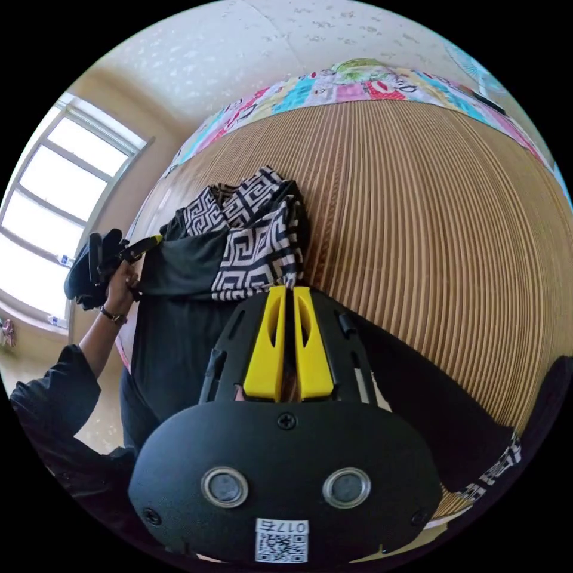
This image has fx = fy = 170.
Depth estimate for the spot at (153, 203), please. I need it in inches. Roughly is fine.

approx. 24 in

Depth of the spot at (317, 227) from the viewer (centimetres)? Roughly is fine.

approx. 19 cm

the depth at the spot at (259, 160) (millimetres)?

approx. 293 mm

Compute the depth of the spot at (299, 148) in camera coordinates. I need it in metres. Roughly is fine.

approx. 0.26 m

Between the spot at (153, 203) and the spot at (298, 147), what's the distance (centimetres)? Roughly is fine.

approx. 80 cm

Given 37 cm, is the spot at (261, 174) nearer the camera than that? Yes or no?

yes

